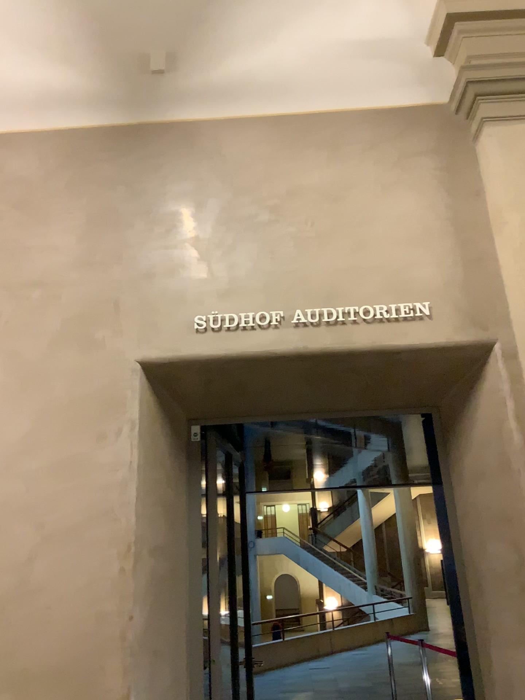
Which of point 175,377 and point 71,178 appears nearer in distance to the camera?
point 175,377

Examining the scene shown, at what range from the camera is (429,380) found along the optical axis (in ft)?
10.5

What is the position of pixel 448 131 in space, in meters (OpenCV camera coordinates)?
(1.08, -1.22, 3.37)

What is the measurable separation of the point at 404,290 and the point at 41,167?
2193 millimetres

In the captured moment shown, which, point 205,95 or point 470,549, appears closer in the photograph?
point 470,549

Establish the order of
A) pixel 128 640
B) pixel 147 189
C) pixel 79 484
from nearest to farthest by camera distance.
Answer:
1. pixel 128 640
2. pixel 79 484
3. pixel 147 189

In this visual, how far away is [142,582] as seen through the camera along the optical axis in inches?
106

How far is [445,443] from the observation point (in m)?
3.31

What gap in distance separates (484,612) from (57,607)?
205 centimetres

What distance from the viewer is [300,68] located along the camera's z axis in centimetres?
357

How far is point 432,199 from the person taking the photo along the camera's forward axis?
3215mm

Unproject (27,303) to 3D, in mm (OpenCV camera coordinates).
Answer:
(-1243, -208, 3090)

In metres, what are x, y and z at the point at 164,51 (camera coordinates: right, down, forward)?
(-0.61, -1.83, 3.66)

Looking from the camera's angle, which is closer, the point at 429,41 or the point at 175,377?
the point at 175,377

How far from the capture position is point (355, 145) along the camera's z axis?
3.37 metres

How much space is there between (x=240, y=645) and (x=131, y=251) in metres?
2.66

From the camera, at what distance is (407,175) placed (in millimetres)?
3277

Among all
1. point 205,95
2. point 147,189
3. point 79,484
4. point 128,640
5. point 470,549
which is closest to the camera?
point 128,640

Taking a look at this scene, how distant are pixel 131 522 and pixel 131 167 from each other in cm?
197

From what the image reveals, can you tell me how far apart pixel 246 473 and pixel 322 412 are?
1.66 metres

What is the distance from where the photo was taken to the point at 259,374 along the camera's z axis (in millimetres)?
3086

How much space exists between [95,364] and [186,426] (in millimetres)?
683

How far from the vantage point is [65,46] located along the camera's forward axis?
12.1 feet
